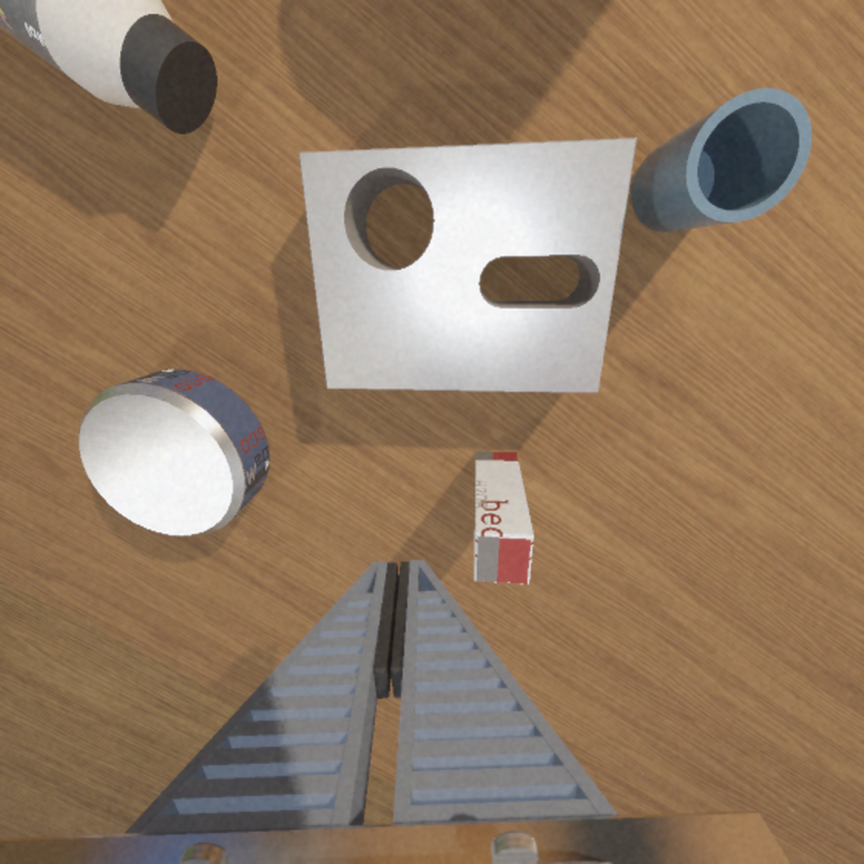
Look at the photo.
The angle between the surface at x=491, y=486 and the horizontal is 90°.
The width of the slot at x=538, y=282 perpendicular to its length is 0.7 inches.
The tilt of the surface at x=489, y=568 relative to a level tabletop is 0°.
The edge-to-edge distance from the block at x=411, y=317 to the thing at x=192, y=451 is 2.2 inches.
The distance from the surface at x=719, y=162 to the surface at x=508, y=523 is 6.1 inches.
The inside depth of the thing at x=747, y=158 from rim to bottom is 1.7 inches.
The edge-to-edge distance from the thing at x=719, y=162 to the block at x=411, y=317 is 0.4 inches.
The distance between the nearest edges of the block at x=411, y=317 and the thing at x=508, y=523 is 1.7 inches.
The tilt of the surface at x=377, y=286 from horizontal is 0°.
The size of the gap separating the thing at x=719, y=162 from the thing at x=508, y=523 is 4.5 inches.
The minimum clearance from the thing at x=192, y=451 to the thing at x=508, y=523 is 4.4 inches.
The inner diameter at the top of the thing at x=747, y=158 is 1.0 inches.
